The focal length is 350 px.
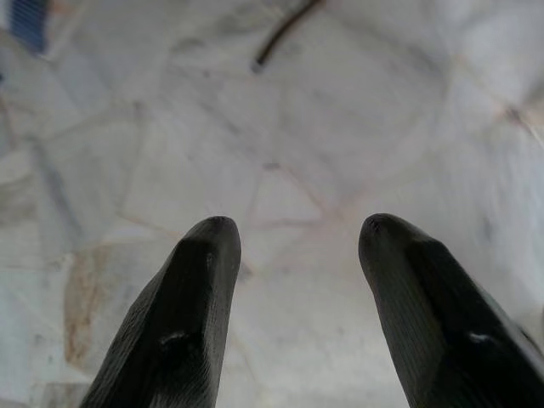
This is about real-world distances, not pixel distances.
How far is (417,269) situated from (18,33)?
1.168 meters

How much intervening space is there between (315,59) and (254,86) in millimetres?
155

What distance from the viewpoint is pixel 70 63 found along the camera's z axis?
907 millimetres

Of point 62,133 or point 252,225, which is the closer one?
point 252,225

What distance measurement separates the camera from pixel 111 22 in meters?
0.892

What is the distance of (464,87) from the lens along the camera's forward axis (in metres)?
0.683

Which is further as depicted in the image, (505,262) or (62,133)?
(62,133)

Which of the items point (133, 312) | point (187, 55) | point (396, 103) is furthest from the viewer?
point (187, 55)

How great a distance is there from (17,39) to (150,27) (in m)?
0.364

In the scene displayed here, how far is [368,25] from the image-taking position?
2.617 feet

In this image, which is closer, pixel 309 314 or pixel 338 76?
pixel 309 314

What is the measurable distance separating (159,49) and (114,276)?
1.862 feet

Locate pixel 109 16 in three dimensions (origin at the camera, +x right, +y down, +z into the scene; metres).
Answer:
(-0.438, -0.494, 0.895)

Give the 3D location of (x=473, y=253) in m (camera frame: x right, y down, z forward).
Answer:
(0.360, 0.088, 0.631)

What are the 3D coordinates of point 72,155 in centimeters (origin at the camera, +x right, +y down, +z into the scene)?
(-52.2, -12.7, 87.9)

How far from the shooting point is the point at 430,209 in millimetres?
658

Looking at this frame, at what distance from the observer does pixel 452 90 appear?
0.692m

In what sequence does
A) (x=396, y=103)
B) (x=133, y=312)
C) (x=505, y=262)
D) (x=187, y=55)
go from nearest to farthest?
(x=133, y=312) < (x=505, y=262) < (x=396, y=103) < (x=187, y=55)

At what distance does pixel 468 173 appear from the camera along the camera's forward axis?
0.649 metres

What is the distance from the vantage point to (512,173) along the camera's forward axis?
631 mm

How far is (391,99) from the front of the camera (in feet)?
2.462

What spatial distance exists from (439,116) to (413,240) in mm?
705

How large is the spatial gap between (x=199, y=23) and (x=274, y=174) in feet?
1.395
